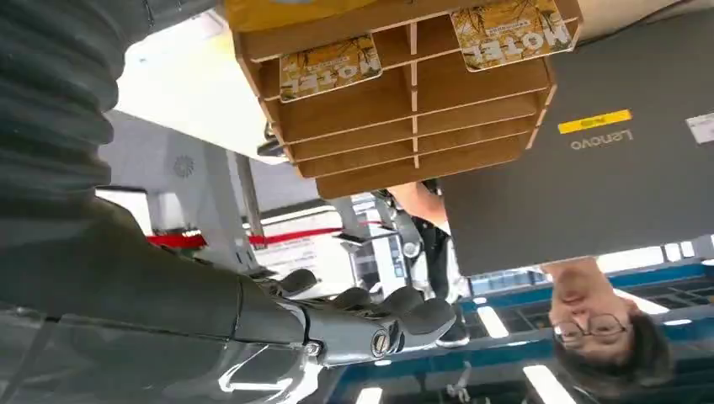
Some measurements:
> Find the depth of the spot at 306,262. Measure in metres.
About 7.805 m.
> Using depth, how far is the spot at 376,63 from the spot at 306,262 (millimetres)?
About 7806 mm.
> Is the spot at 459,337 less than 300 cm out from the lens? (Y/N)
Y.
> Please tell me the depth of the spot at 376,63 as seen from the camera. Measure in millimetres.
About 187 mm.
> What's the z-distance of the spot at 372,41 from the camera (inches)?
About 7.8 in.
